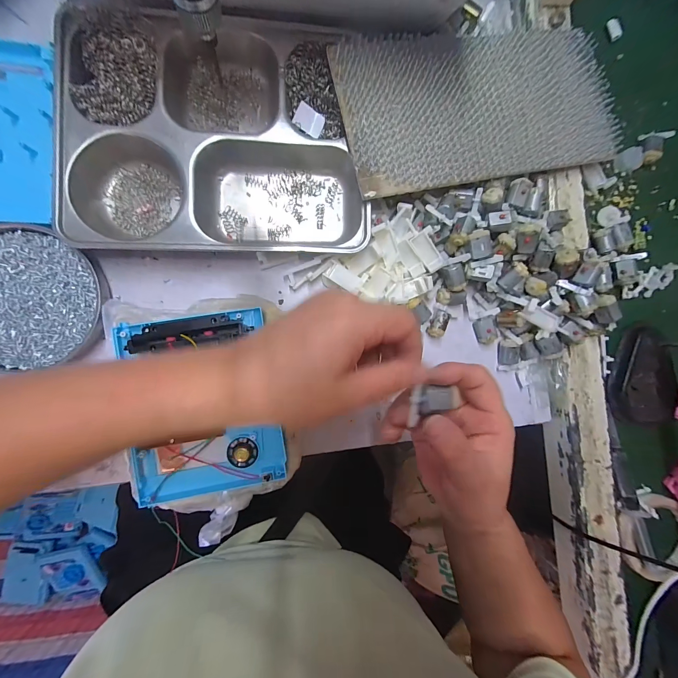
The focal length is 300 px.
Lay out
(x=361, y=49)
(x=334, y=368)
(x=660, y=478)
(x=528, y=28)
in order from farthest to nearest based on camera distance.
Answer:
1. (x=660, y=478)
2. (x=528, y=28)
3. (x=361, y=49)
4. (x=334, y=368)

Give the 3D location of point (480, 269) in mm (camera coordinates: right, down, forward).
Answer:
(146, -72, 310)

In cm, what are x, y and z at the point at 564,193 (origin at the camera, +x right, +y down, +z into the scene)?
(25.2, -16.3, 33.8)

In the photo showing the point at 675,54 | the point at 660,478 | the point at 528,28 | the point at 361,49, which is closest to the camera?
the point at 361,49

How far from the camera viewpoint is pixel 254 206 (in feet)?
1.041

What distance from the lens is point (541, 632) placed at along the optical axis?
26.4cm

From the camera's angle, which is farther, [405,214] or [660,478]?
[660,478]

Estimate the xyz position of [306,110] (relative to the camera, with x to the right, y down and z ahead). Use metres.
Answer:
(-0.031, -0.222, 0.292)

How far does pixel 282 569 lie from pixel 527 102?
503 mm

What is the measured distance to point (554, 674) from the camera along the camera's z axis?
22.5 centimetres

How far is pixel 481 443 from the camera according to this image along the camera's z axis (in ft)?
0.705

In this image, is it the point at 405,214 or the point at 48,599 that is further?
the point at 48,599

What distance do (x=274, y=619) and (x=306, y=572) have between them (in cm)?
4.3

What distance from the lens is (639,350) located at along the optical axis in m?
0.343

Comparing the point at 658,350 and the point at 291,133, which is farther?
the point at 658,350

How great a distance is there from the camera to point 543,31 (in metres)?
0.325

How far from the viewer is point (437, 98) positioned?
29.7 cm

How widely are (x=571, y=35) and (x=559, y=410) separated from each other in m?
0.415

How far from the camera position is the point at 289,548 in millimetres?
278

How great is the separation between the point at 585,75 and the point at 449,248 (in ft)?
0.785

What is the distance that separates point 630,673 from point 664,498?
0.201 metres

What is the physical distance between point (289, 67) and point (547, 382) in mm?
428

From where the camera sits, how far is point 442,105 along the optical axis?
297 mm
